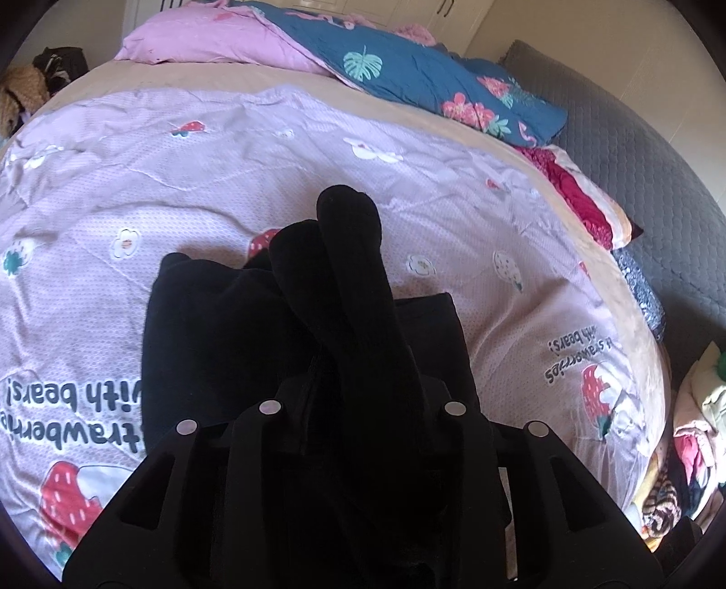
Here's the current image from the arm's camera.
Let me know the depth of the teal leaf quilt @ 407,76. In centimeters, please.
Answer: 62.4 cm
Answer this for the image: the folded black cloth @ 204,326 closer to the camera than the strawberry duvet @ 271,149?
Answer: yes
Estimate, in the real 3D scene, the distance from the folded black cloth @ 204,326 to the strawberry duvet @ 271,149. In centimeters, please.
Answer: 27.1 cm
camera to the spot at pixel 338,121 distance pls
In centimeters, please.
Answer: 40.3 cm
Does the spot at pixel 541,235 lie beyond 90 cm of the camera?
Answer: no
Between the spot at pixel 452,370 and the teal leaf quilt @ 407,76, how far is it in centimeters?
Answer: 79.9 cm
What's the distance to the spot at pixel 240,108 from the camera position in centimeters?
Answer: 36.4 cm
